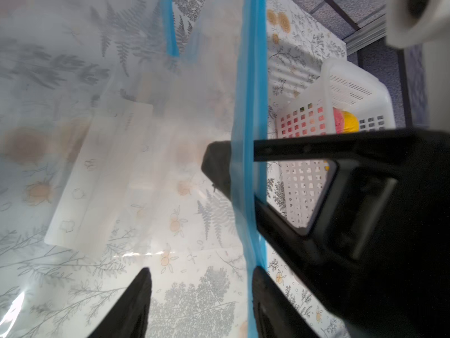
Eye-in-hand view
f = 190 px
Query: Measure the sideways offset of the bag @ (101,146) from the jaws.
(1) right 3.9 inches
(2) left 3.9 inches
Result: 2
Query: what is distance of the bag @ (101,146) to the camera
(1) 4.1 inches
(2) 2.3 inches
(3) 7.5 inches
Result: 3
